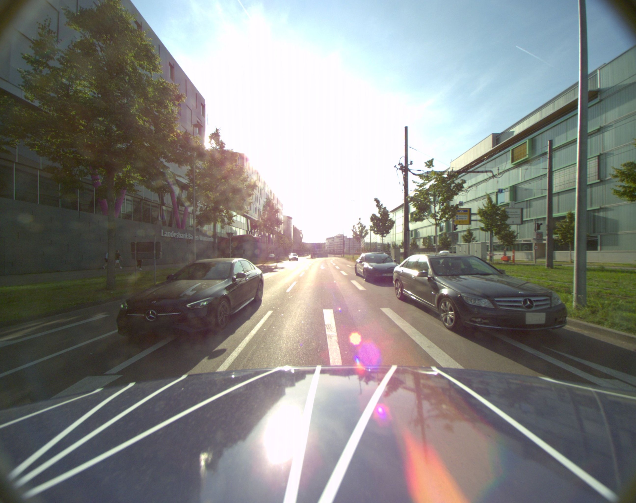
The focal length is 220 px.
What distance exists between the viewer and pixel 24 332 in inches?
207

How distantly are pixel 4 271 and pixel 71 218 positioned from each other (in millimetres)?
5389

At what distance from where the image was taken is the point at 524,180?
41149 mm

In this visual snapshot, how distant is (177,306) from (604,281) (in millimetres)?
17234

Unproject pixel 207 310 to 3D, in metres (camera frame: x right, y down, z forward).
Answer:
(-2.10, 1.05, 4.20)

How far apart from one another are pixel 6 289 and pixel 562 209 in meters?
58.4

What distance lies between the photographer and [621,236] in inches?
1107

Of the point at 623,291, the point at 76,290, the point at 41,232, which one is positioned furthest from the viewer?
the point at 41,232

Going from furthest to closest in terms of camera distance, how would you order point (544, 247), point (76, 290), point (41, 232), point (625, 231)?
point (544, 247) > point (625, 231) > point (41, 232) > point (76, 290)

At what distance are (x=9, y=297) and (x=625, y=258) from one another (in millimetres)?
53546

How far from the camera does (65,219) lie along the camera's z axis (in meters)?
17.4

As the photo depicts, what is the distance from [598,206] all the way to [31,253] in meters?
60.1

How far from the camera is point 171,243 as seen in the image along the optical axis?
97.3 ft

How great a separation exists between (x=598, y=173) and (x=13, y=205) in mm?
60425

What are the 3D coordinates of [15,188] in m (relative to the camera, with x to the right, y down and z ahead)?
(-21.60, -4.63, 15.87)

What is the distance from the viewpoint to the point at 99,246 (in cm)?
2008

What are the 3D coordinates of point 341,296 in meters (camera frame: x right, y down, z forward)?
(0.85, 1.60, 8.35)

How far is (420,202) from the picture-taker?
475 inches

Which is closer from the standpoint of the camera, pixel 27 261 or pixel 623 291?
pixel 623 291

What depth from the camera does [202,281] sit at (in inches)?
255

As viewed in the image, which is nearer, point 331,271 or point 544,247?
point 331,271

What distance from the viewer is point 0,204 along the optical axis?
13.9 m

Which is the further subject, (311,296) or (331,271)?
(331,271)
